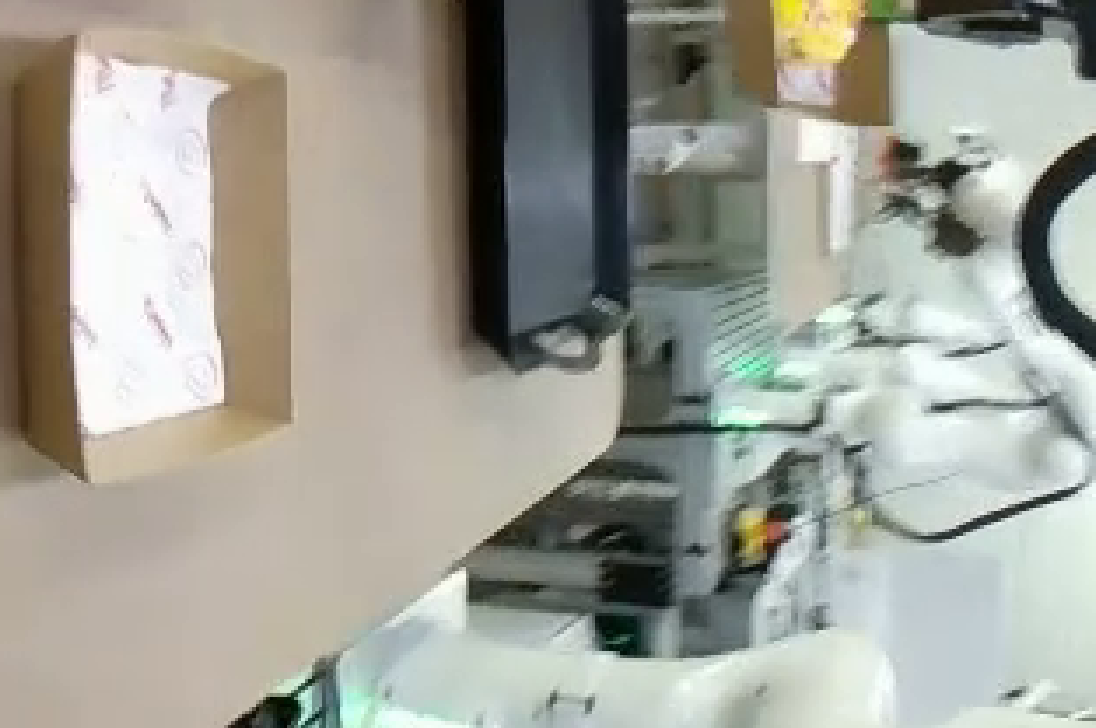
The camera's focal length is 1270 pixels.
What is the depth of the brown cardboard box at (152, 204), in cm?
43.9
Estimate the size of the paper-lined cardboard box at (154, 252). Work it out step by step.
Actual size ~ 15.1 cm
Opposite edges: (149, 31), (159, 469)
Size in the image = sqrt((159 - 149)**2 + (469 - 31)**2) = 438 px
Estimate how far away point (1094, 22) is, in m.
0.56
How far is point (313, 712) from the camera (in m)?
0.86
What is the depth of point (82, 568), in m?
0.42
